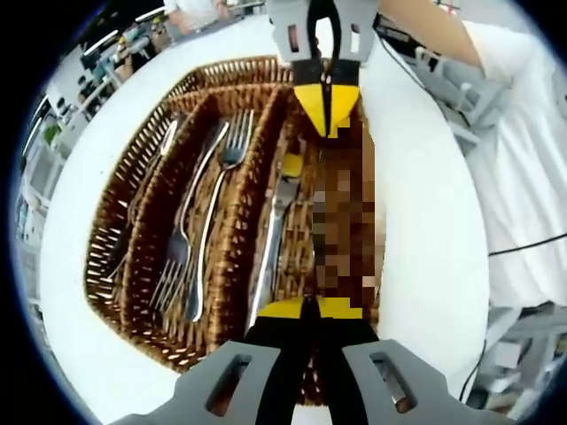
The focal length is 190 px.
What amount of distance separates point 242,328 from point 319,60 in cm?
19.9

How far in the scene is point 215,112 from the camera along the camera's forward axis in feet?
0.585

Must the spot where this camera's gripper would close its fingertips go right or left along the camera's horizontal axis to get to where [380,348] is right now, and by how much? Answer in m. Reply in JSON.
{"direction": "right", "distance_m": 0.031}

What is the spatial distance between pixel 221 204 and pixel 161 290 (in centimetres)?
9.2

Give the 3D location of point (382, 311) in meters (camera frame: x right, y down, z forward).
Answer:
(0.065, 0.075, 0.128)

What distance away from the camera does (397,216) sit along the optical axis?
0.158 metres

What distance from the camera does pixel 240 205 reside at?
4.33 inches

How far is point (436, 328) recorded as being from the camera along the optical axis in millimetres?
119

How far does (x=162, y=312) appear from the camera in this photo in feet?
0.350

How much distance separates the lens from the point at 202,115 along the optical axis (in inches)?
6.20

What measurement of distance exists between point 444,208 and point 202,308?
0.250 metres

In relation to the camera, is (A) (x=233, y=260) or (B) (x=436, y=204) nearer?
(A) (x=233, y=260)

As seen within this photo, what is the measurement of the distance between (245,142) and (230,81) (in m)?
0.160

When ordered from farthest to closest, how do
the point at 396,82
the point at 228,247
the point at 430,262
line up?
the point at 396,82 > the point at 430,262 > the point at 228,247

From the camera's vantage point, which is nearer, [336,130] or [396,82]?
[336,130]

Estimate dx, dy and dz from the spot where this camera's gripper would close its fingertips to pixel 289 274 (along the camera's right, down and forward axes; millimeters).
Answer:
(-6, -11, 6)

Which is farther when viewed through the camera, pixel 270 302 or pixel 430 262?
pixel 430 262

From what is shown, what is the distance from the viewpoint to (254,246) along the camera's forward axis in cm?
13.3

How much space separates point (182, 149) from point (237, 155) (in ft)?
0.184

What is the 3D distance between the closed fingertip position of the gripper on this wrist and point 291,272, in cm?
1.4

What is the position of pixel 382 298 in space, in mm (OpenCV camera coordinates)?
(65, 65, 131)

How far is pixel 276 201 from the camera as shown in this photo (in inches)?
5.83

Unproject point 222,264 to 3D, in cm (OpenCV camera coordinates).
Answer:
(-4.2, 2.5, 9.3)

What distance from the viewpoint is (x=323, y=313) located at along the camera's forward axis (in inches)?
3.18

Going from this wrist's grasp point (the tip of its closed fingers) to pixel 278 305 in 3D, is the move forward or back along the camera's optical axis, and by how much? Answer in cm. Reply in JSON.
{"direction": "back", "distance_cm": 3.6}

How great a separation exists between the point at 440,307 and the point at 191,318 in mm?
217

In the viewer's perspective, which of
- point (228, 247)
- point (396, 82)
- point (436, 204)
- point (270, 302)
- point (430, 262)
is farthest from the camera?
point (396, 82)
